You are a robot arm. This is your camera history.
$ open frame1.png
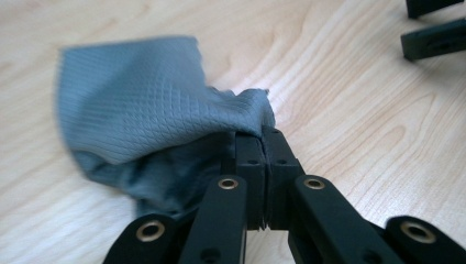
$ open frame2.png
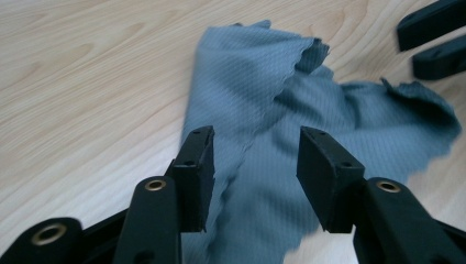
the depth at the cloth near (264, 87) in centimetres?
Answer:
15.4 centimeters
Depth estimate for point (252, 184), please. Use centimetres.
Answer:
13.3 centimeters
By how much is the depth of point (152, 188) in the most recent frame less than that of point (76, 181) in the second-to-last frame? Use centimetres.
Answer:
6.7 centimeters
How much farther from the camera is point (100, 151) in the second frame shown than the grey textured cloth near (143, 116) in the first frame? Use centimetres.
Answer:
6.4 centimeters
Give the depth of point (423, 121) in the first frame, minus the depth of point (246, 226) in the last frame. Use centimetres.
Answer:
3.9 centimeters
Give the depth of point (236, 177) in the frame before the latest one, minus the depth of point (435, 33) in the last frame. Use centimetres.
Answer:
-8.1 centimeters
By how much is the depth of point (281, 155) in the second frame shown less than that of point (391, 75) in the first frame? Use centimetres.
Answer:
3.6 centimeters
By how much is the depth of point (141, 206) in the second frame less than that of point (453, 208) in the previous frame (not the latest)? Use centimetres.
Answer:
8.0 centimeters
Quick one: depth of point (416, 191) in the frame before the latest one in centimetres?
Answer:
14.4 centimeters
